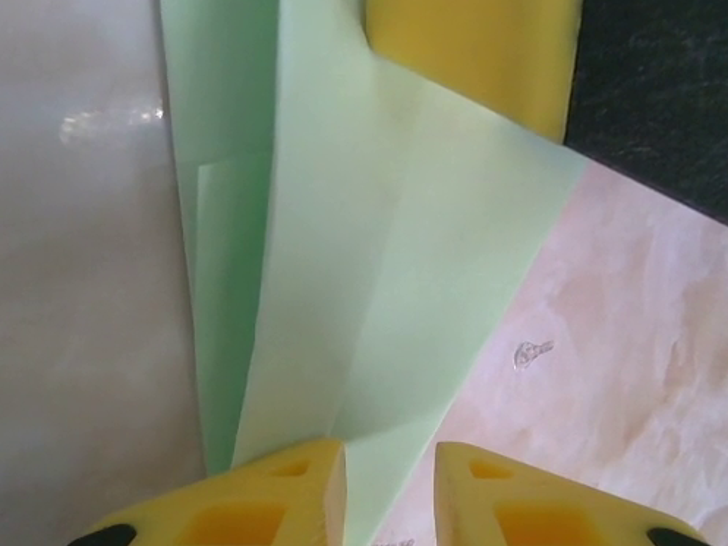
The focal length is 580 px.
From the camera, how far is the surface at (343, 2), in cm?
8.5cm.
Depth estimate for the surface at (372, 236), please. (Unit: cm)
9.8cm.
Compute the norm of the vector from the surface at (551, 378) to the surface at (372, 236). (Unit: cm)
6.8cm.
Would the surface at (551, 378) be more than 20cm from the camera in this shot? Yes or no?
No.
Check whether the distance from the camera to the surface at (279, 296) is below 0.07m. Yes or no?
No.
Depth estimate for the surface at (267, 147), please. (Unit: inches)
3.3in.
